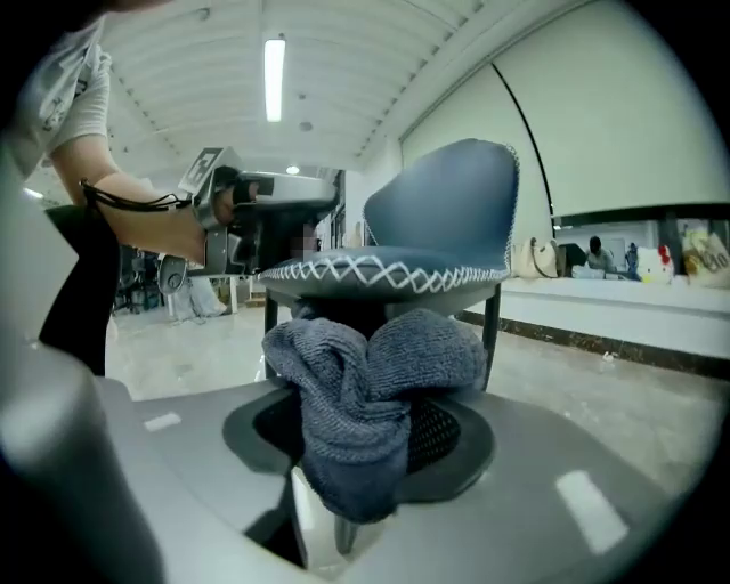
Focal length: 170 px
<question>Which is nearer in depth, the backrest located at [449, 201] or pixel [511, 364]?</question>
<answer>the backrest located at [449, 201]</answer>
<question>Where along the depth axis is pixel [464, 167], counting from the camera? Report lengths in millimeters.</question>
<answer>330 millimeters</answer>
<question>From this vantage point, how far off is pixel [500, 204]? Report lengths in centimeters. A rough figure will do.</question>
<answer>28 centimeters</answer>
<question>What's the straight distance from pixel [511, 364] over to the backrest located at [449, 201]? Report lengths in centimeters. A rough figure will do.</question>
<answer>79 centimeters</answer>
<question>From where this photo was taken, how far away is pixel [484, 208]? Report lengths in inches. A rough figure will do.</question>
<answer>12 inches</answer>
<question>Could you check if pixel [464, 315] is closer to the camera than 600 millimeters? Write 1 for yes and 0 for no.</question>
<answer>0</answer>
